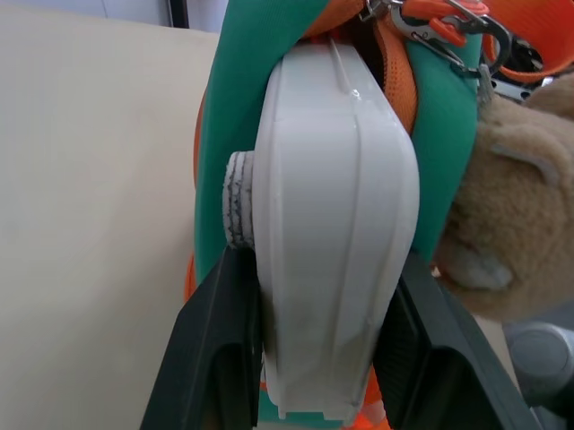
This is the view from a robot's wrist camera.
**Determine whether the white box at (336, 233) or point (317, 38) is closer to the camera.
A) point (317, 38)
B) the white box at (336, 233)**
B

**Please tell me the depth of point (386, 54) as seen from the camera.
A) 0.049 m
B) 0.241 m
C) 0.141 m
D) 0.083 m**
D

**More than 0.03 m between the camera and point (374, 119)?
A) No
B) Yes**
B

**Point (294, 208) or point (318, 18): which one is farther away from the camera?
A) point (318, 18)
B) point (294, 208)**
A

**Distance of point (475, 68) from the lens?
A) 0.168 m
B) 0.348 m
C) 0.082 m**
C

